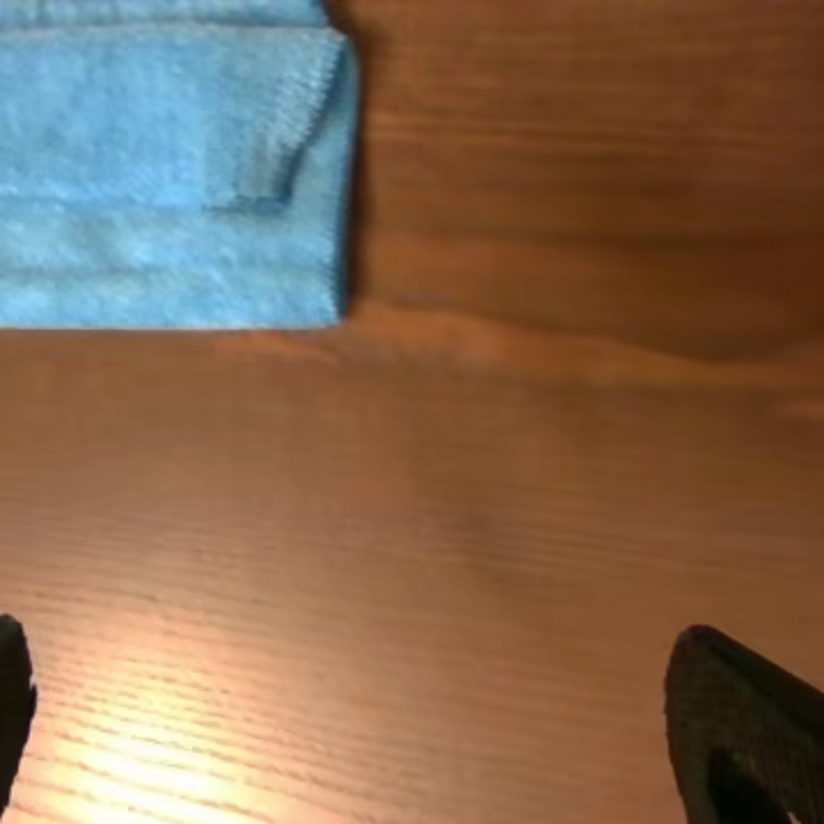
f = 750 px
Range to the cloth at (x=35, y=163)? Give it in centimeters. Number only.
25.5
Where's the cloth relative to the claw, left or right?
left
